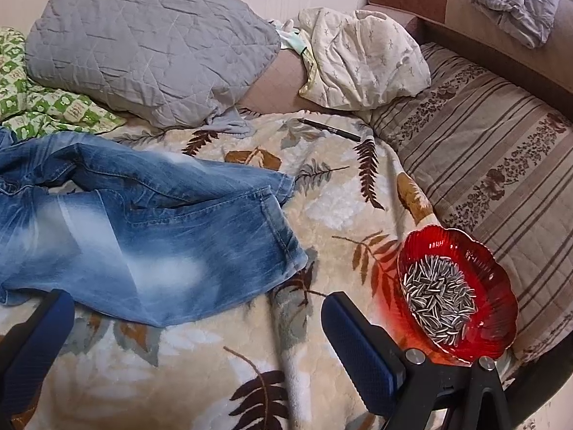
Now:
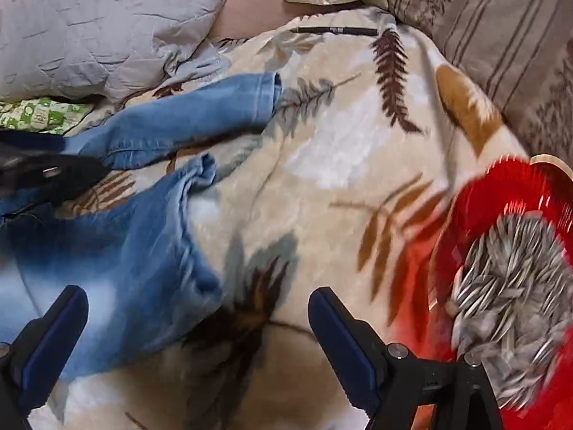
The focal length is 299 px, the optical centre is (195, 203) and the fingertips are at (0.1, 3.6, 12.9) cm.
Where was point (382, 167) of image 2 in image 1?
[361, 223]
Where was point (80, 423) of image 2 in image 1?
[177, 364]
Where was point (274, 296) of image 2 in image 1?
[309, 278]
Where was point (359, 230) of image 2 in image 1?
[351, 251]
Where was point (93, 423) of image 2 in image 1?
[192, 361]
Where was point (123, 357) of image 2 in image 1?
[217, 307]
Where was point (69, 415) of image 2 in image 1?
[163, 359]
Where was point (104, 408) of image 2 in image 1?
[203, 347]
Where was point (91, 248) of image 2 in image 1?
[166, 230]
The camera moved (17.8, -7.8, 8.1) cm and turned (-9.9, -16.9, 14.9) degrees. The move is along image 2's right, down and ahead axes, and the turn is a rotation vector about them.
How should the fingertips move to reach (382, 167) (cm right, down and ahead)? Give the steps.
Same point in image 1: (361, 223)
Lens distortion: too large to triangulate
Depth by eye ≈ 21.7 cm
Right of the camera ≈ 15.9 cm
Down from the camera ≈ -3.1 cm
Offset = (right, down, depth) − fingertips = (15.9, -3.1, 21.7) − (0.1, 3.6, 12.9) = (15.8, -6.7, 8.8) cm
Between the fingers? no
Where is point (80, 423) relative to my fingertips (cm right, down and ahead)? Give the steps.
Same point in image 1: (177, 364)
Lens distortion: too large to triangulate
Depth by eye ≈ 17.1 cm
Right of the camera ≈ -8.8 cm
Down from the camera ≈ 16.9 cm
Offset = (right, down, depth) − fingertips = (-8.8, 16.9, 17.1) − (0.1, 3.6, 12.9) = (-8.9, 13.3, 4.2) cm
Between the fingers? no
